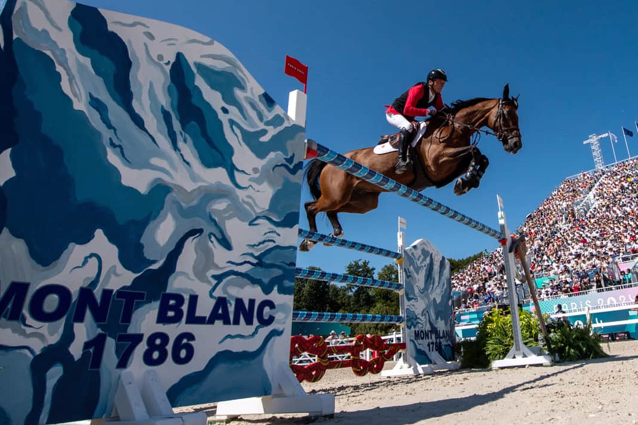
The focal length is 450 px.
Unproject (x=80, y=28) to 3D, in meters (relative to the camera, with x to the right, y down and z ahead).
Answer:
(-1.01, -0.78, 1.91)

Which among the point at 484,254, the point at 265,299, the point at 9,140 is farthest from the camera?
the point at 484,254

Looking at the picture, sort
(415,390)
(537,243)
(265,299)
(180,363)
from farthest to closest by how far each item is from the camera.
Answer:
(537,243)
(415,390)
(265,299)
(180,363)

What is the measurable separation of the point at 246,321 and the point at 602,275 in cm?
1507

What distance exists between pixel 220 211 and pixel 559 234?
87.0 feet

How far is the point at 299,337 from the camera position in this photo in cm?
488

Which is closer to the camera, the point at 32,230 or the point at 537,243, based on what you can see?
the point at 32,230

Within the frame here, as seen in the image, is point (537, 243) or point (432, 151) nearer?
point (432, 151)

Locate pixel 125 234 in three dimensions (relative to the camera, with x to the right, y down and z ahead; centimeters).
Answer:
(-84, 9, 195)

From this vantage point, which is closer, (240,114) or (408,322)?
(240,114)

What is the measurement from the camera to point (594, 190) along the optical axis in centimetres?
3082

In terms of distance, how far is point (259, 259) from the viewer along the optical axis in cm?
251

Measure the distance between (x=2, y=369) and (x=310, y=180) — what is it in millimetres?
3520

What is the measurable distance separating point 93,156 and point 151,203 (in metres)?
0.32

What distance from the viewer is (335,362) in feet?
17.2

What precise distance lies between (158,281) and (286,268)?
2.69 feet

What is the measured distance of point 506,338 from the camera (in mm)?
5883

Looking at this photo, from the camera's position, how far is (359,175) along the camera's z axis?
3.37 m

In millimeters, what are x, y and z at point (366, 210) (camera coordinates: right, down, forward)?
(479, -21, 4585)

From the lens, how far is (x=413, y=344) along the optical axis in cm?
566

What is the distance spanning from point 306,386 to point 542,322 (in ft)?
9.91

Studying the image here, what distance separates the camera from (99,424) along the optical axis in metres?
1.89

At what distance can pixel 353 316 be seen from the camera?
4721 mm
